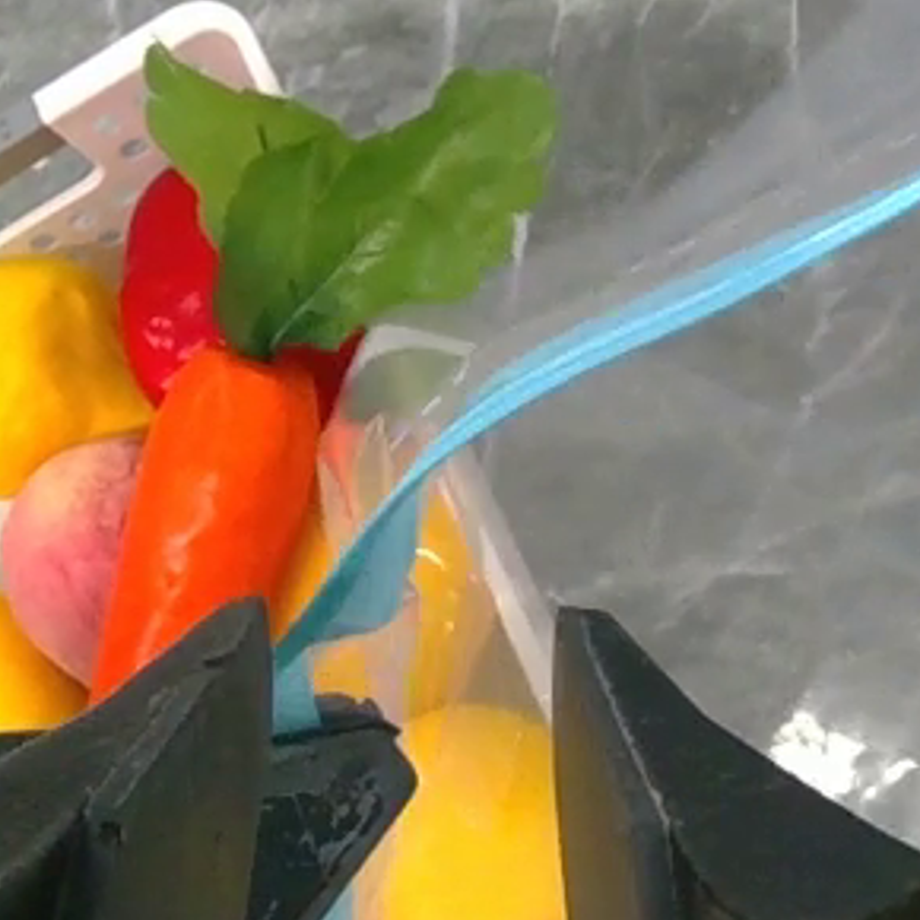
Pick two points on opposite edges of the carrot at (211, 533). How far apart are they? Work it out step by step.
Real size ≈ 4.2 cm
Opposite edges: (127, 515), (291, 551)
Apparent size = √((291 - 127)² + (551 - 515)²) = 168 px
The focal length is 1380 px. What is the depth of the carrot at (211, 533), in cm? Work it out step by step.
Distance = focal length × real size / apparent size = 1380 × 4.2 / 168 = 34.5 cm
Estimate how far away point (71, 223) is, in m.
0.42
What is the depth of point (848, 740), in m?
0.37
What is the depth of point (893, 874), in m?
0.08
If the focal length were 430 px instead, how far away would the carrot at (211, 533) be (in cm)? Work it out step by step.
Distance = focal length × real size / apparent size = 430 × 4.2 / 168 = 10.8 cm
